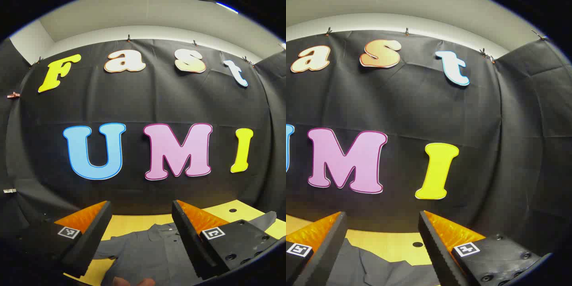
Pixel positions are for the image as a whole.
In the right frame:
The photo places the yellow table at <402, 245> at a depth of 0.549 meters.
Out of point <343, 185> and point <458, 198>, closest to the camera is point <343, 185>.
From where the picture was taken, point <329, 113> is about 0.516 meters away.
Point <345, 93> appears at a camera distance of 0.541 meters.
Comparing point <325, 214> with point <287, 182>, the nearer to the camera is point <287, 182>.
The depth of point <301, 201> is 0.468 meters.
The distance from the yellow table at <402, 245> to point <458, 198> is 0.392 meters.
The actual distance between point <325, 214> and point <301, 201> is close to 0.154 meters.
